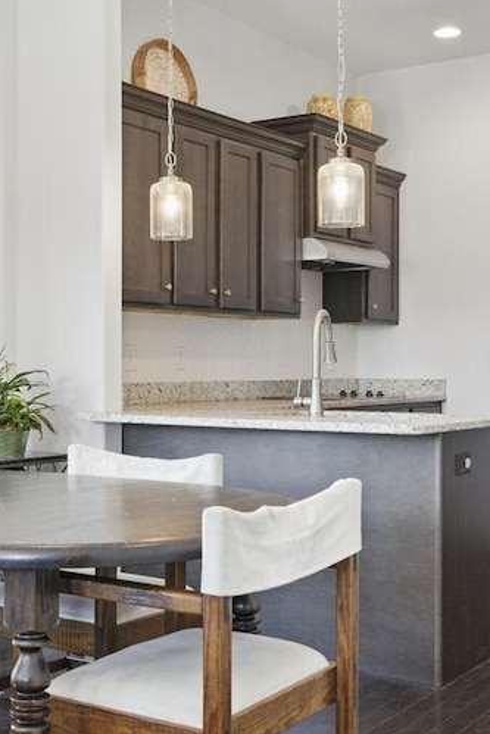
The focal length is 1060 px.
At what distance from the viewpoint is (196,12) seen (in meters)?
5.80

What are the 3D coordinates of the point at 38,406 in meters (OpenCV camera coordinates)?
(-0.88, 0.17, 4.57)

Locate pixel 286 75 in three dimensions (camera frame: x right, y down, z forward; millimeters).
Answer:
(260, -1836, 6625)

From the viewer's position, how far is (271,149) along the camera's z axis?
5.85 meters

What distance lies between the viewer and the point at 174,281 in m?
5.08

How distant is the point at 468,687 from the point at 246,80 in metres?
3.83

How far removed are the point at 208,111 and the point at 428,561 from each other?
2620 mm

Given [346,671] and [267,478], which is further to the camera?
[267,478]

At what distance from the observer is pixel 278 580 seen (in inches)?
82.8

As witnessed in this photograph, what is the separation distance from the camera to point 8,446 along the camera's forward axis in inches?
162

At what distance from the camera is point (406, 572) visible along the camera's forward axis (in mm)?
3810

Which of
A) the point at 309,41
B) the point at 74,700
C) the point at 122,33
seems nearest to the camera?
the point at 74,700

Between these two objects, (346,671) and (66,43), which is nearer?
(346,671)

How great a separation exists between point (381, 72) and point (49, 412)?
3.87m

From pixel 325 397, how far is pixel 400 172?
5.27ft

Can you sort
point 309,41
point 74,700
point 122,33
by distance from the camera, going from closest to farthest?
point 74,700
point 122,33
point 309,41

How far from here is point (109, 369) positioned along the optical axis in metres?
4.49

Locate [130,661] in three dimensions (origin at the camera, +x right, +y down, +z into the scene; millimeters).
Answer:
(-240, 613, 2251)

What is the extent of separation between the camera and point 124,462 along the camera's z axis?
3148 millimetres

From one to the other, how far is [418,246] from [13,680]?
549cm

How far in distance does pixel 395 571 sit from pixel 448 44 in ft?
12.9

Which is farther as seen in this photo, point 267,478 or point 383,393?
point 383,393

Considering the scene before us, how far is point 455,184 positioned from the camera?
6929mm
